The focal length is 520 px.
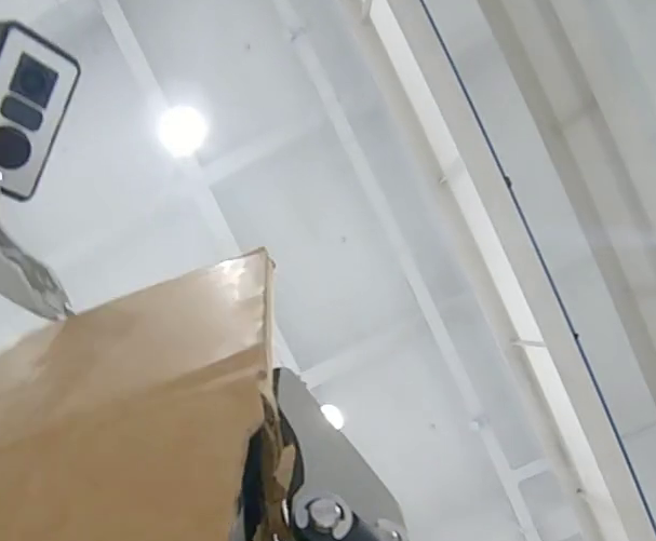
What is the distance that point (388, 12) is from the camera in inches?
187.11

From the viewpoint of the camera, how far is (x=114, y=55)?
573.5 cm

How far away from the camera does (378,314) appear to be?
5108 millimetres

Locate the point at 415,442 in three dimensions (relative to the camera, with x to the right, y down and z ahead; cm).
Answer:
(85.0, 162.5, 485.4)

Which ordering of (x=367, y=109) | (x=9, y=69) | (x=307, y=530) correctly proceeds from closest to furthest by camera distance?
(x=307, y=530) → (x=9, y=69) → (x=367, y=109)

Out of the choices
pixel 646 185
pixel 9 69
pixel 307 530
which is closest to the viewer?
pixel 307 530

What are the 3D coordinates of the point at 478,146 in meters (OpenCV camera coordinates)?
(1.208, -0.983, 4.630)

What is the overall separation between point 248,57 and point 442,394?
381.9 cm

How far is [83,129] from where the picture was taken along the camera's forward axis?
5707 mm

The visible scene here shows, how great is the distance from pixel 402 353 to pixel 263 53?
3.253m

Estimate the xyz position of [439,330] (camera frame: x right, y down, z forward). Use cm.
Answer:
(103.1, 56.7, 493.8)

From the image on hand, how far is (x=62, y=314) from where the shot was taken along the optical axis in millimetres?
147

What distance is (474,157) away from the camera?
4.619 metres

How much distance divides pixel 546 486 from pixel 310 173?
366.2cm

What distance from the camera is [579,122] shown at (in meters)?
4.706

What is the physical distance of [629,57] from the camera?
449.2cm

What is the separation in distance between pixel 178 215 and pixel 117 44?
1.903 m

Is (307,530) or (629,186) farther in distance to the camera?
(629,186)

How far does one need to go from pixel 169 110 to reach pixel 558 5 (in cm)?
356.4

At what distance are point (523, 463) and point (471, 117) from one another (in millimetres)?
3093

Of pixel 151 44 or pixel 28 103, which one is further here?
pixel 151 44

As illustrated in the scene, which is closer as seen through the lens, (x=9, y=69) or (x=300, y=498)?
(x=300, y=498)

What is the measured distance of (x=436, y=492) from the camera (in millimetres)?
4770
